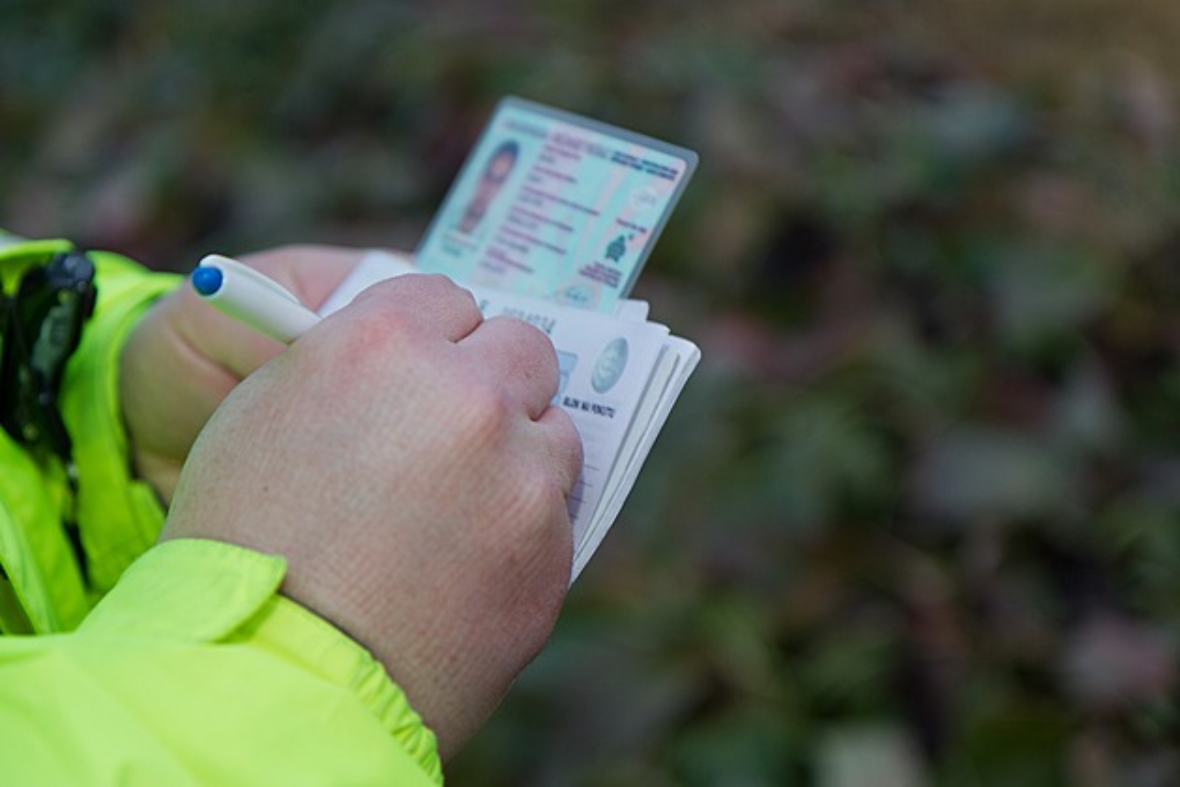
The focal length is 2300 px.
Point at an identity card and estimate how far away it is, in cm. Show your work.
Pixel: (555, 207)
Edge pixels: (420, 244), (690, 173)
Size in the image = sqrt((690 - 420)^2 + (244 - 173)^2) = 279 px
Physical size ≈ 8.7 cm
Distance = focal length * physical size / size in the image = 2300 * 8.7 / 279 = 71.7 cm
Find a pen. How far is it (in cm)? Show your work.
Pixel: (251, 298)
Edge pixels: (195, 268), (306, 328)
Size in the image = sqrt((306 - 195)^2 + (328 - 268)^2) = 126 px
Physical size ≈ 3.3 cm
Distance = focal length * physical size / size in the image = 2300 * 3.3 / 126 = 60.2 cm
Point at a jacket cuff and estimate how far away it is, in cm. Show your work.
Pixel: (255, 623)
Edge pixels: (132, 566), (435, 742)
Size in the image = sqrt((435 - 132)^2 + (742 - 566)^2) = 350 px
Physical size ≈ 8.6 cm
Distance = focal length * physical size / size in the image = 2300 * 8.6 / 350 = 56.5 cm
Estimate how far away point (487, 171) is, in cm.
75.5
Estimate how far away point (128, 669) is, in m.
0.55
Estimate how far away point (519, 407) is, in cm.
60.8
